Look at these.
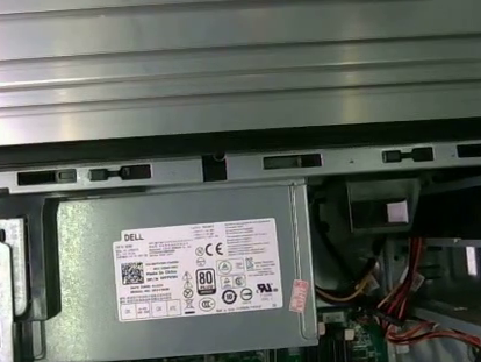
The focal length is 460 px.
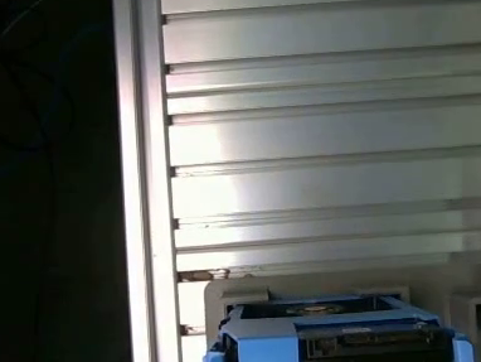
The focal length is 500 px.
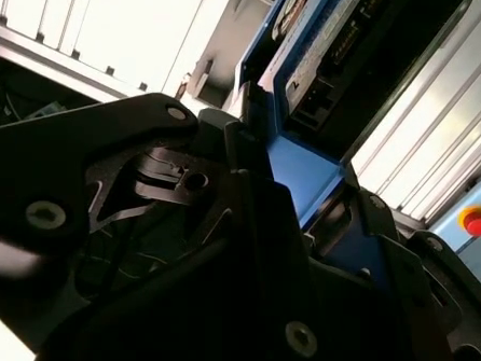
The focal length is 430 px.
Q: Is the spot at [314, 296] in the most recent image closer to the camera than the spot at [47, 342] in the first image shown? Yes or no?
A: yes
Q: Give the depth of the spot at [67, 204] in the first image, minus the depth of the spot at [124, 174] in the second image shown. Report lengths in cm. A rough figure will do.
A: -18 centimeters
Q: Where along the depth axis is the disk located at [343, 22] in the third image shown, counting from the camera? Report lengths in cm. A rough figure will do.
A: 12 centimeters
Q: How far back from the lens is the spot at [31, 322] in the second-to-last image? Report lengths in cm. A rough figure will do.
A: 120 centimeters
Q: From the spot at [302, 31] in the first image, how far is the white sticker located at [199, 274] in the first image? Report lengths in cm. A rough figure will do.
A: 27 centimeters
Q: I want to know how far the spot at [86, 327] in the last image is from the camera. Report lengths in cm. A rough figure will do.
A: 6 centimeters
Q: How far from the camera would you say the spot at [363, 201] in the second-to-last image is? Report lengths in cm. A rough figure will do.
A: 37 centimeters
